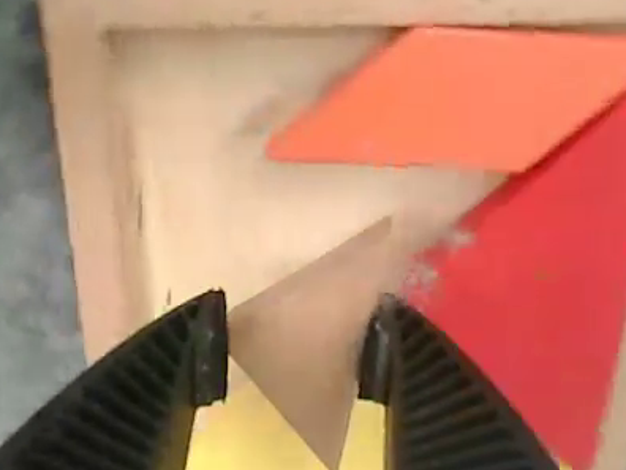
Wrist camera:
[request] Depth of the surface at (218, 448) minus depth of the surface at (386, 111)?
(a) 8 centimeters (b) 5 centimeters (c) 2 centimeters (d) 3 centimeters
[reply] d
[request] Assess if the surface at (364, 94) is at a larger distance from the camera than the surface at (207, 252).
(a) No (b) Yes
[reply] a
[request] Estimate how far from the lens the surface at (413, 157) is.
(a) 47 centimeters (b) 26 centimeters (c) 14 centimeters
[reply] c
